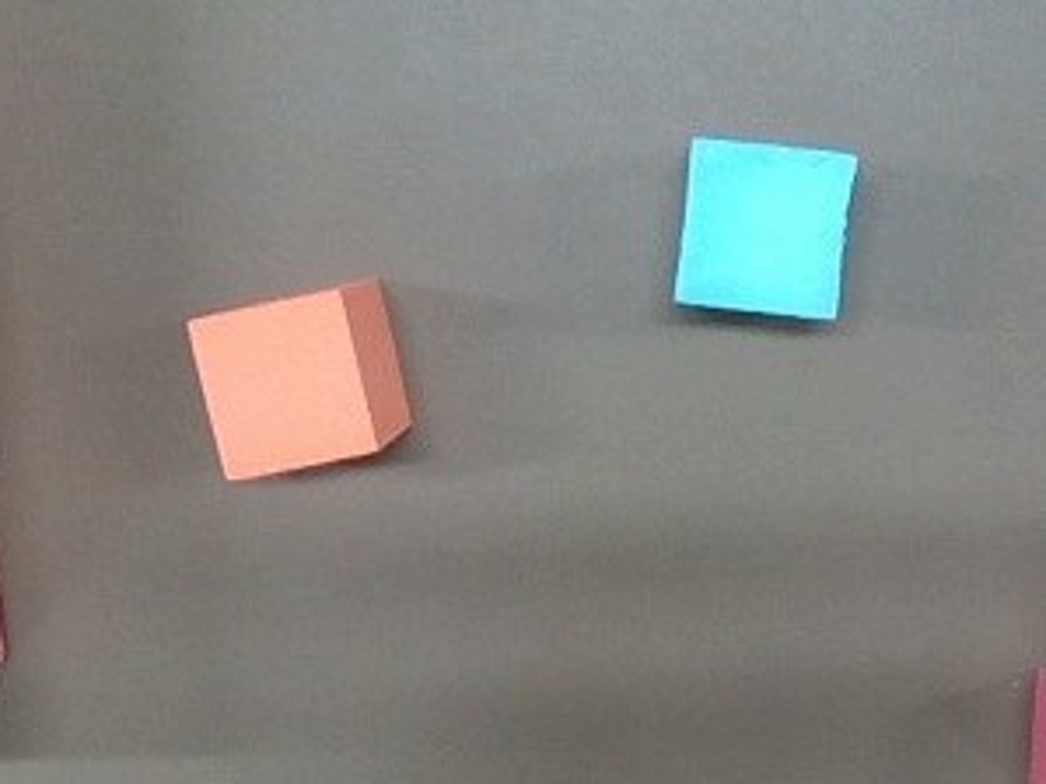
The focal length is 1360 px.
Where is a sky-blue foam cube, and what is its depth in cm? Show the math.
Location: (764, 204)
Opposite edges: (756, 314), (775, 143)
Size in the image = sqrt((775 - 756)^2 + (314 - 143)^2) = 172 px
Actual size ≈ 6.2 cm
Depth = focal length * actual size / size in the image = 1360 * 6.2 / 172 = 49.0 cm
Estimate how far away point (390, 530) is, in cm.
57.2
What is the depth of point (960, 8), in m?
0.530
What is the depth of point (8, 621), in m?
0.581
